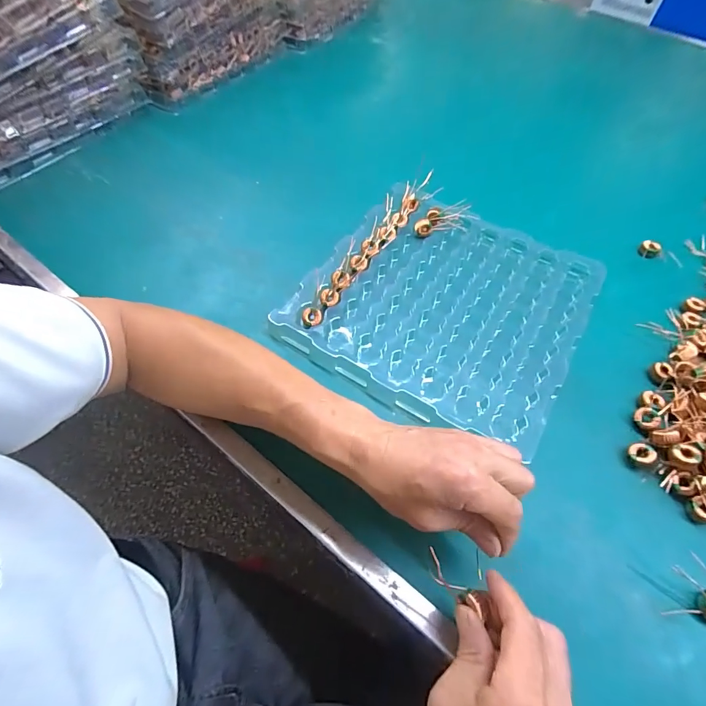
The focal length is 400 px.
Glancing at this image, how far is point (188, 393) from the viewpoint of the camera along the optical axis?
337mm

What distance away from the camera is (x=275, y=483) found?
343 millimetres

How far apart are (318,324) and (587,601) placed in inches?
13.21

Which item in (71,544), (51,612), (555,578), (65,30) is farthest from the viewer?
(65,30)

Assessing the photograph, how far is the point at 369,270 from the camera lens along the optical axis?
1.517 ft

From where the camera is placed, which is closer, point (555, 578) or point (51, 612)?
point (51, 612)

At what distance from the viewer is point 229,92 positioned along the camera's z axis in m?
0.701

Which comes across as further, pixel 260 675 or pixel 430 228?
pixel 430 228

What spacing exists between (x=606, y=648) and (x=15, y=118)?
0.866 m

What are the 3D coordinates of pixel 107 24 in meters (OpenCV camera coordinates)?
(-0.341, -0.457, 0.554)

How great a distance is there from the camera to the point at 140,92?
627mm

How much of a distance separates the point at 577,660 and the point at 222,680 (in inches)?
11.21

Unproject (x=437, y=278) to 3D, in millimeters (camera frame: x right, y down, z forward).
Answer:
(96, -85, 455)

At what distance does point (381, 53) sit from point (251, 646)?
0.988 meters

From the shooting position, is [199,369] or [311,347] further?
[311,347]

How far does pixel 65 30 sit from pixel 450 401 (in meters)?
0.668

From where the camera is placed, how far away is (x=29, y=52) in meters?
0.481

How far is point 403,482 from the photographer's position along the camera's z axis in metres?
0.269

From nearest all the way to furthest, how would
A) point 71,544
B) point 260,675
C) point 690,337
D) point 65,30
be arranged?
point 71,544
point 260,675
point 690,337
point 65,30

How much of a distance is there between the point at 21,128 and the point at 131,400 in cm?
75.6

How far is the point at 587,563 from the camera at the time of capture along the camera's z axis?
0.331 meters

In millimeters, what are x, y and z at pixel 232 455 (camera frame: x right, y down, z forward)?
(-108, 91, 356)

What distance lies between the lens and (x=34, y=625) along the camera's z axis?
0.741ft
